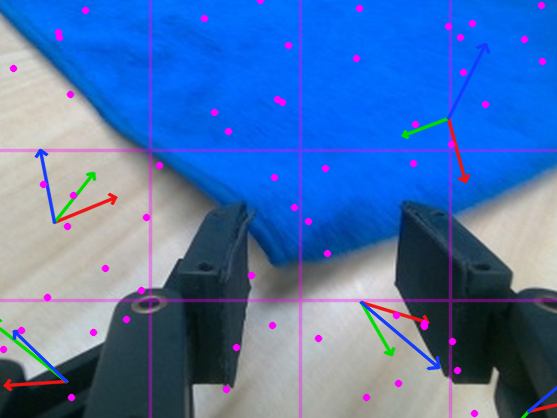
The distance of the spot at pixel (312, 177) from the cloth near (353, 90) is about 2.1 inches.
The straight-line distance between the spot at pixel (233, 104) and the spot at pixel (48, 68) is 3.2 inches.
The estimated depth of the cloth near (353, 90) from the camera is 7.2 inches.
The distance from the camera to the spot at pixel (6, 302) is 5.0 inches.
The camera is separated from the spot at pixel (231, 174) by 6.0 inches.
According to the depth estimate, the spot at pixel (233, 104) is 6.7 inches from the camera.
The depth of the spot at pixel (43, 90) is 6.6 inches.
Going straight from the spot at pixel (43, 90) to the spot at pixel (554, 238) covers 8.4 inches.
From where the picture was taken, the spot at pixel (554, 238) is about 6.2 inches away.
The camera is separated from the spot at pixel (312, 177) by 6.1 inches.
